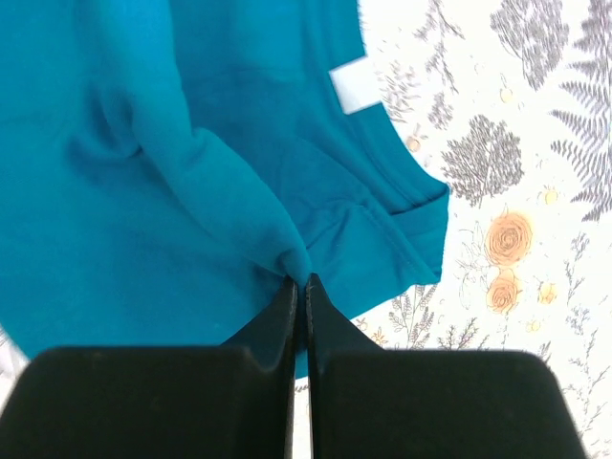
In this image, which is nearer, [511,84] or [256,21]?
[256,21]

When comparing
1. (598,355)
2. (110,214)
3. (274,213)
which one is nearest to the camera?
(274,213)

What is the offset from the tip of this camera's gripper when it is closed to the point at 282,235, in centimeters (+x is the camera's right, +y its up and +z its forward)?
(-0.9, 1.8, 1.3)

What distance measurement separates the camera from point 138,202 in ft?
0.638

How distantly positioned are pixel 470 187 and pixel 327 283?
0.116 meters

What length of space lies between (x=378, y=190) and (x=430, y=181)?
36 mm

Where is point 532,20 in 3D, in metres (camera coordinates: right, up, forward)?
(0.144, 0.136, 0.238)

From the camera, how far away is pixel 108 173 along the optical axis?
0.191 m

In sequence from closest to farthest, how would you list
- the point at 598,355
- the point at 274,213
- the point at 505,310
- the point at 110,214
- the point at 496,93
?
the point at 274,213 < the point at 110,214 < the point at 496,93 < the point at 505,310 < the point at 598,355

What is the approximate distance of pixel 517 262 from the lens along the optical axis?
27.0 centimetres

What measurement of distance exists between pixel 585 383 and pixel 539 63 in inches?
10.03

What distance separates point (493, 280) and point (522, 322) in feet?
0.149

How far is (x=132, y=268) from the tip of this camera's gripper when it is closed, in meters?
0.105

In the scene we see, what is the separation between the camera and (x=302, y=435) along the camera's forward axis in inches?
3.41

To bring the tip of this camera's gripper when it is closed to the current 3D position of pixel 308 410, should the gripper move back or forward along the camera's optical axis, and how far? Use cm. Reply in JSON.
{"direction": "back", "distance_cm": 9.7}

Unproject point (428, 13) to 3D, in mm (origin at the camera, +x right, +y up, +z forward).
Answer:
(74, 132, 224)

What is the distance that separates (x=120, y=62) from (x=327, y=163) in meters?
0.121

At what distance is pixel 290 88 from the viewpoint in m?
0.218

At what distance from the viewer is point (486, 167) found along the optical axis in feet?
0.823

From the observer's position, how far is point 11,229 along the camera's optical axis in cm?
18.6

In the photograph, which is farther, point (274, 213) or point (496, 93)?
point (496, 93)

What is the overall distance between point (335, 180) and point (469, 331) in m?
0.151

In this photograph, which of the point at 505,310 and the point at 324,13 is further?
the point at 505,310

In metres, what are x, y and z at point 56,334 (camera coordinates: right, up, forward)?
(-0.130, -0.053, 0.194)

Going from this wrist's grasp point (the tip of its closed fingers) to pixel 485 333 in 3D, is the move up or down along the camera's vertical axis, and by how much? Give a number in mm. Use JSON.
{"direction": "down", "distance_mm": 54}

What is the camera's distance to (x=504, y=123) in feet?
0.811

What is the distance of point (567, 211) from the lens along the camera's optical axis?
0.887 ft
